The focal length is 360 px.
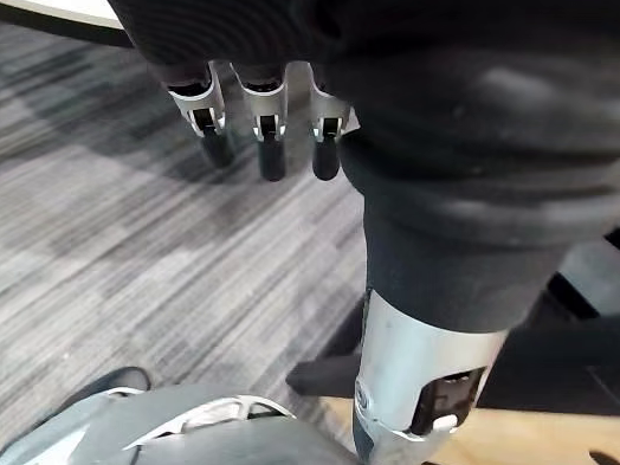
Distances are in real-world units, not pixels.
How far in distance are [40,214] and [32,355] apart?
0.214 m

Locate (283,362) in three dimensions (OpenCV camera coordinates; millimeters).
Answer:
(-44, 215, 574)

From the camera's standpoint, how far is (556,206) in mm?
58

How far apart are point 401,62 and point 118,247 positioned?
0.613m

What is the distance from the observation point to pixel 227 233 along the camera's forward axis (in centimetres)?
65.0

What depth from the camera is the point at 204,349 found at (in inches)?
21.46

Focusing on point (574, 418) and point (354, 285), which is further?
point (354, 285)

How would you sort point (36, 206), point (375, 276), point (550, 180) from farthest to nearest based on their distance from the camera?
point (36, 206)
point (375, 276)
point (550, 180)

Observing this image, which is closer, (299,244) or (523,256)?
(523,256)

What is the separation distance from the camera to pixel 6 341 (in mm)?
475

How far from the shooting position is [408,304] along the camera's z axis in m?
0.076

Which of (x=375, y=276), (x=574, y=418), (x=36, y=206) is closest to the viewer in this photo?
(x=375, y=276)

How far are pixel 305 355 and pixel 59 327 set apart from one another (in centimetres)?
36.9

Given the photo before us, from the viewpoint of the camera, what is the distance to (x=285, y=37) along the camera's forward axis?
2.93 inches

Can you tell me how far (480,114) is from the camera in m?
0.051

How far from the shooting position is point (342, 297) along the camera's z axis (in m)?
0.667

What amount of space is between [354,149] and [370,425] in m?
0.078

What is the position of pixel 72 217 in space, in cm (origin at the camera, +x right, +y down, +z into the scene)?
(-37.5, -2.3, 57.2)

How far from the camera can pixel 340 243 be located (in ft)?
2.370

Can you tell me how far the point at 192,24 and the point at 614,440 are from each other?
268mm

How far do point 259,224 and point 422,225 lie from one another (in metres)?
0.629

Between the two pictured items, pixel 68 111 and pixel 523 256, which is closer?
pixel 523 256

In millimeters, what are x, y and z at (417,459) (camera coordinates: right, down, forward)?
(32, 69, 103)
